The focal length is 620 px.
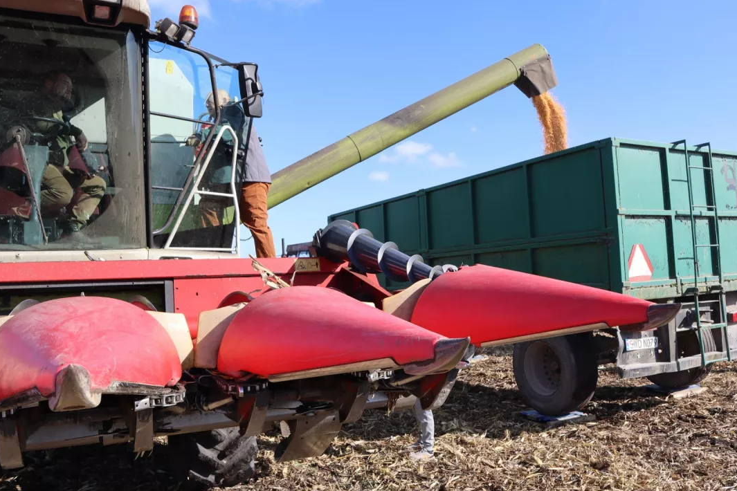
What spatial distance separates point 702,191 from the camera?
6.47m

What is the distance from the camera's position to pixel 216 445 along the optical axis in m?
3.32

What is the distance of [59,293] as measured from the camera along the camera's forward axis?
2.95 m

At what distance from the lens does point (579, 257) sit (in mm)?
6147

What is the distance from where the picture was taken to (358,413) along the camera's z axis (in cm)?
244

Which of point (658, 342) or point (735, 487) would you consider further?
point (658, 342)

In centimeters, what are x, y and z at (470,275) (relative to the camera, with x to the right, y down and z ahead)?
(45, 13, 275)

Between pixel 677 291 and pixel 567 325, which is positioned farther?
pixel 677 291

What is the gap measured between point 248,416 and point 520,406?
4526 millimetres

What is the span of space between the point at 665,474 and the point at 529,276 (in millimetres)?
2171

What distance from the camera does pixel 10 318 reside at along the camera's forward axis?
81.5 inches

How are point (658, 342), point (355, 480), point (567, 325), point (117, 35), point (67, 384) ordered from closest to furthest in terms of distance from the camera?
1. point (67, 384)
2. point (567, 325)
3. point (117, 35)
4. point (355, 480)
5. point (658, 342)

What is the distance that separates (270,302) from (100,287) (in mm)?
1211

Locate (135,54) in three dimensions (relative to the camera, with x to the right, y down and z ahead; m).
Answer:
(-1.24, -1.02, 3.35)

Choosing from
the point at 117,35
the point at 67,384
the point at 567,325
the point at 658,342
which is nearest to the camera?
the point at 67,384

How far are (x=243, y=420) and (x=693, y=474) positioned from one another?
3.13 metres

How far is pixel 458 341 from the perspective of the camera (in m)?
1.80

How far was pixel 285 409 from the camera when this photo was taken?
7.96 ft

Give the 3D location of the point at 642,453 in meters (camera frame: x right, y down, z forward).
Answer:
(2.00, 1.52, 4.47)

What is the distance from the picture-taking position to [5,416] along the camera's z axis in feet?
6.59

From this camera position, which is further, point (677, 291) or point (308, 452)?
point (677, 291)

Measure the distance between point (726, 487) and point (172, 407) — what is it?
330cm

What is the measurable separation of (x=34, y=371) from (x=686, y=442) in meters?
4.64
